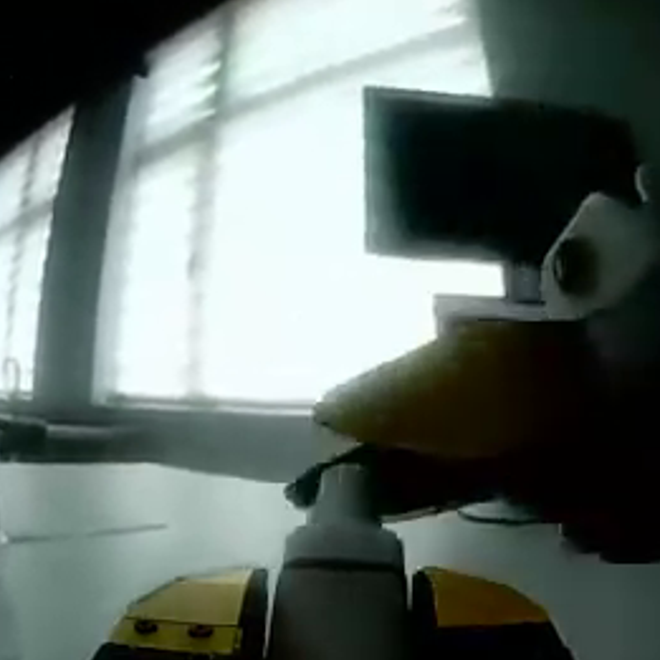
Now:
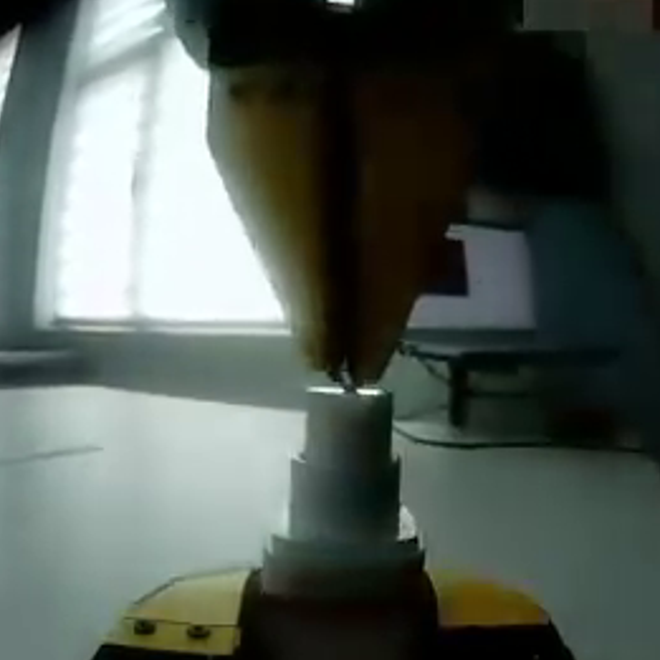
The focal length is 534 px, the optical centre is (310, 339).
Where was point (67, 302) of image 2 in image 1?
[123, 378]
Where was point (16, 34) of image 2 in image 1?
[70, 113]
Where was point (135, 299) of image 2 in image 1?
[192, 378]
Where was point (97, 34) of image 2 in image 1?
[151, 115]
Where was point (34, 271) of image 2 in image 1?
[91, 347]
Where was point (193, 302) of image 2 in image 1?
[251, 382]
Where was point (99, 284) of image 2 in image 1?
[156, 362]
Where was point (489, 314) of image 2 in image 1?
hidden
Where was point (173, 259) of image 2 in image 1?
[230, 339]
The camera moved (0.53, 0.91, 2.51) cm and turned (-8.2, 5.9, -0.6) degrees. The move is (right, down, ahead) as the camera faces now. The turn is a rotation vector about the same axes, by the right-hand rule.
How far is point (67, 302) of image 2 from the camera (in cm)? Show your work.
Same point in image 1: (123, 378)
Lens distortion: too large to triangulate
Depth by eye ≈ 202.8 cm
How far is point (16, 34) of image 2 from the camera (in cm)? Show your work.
Same point in image 1: (70, 113)
Lens distortion: too large to triangulate
Depth by eye ≈ 251.9 cm
